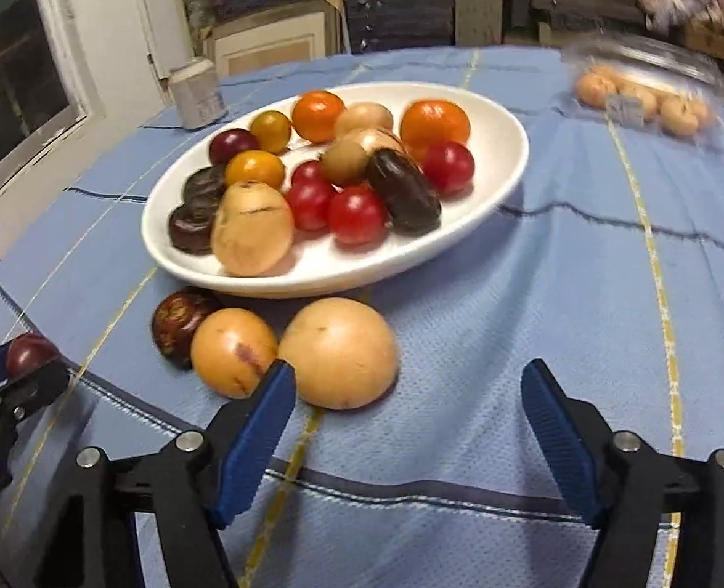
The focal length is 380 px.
<question>how far apart the surface at (x=614, y=441) and the surface at (x=217, y=27)</question>
<answer>172.0 cm</answer>
<question>Where along the depth axis is the surface at (x=217, y=27), counting from the camera?</question>
<answer>That's 119.0 cm.</answer>
<question>Please compare the surface at (x=702, y=192) and the surface at (x=267, y=14) and say which is nearer to the camera.</question>
<answer>The surface at (x=702, y=192), by the look of it.</answer>
<question>How far does the surface at (x=647, y=198) lie from the point of view of this shot?</question>
<answer>Somewhere near 19.4 cm.</answer>
<question>distance camera the surface at (x=238, y=241)</question>
<answer>The camera is 16.9 cm from the surface at (x=238, y=241).</answer>
<question>The surface at (x=614, y=441) and the surface at (x=358, y=304): which of them is farther from the lens?</question>
<answer>The surface at (x=358, y=304) sits farther back.</answer>
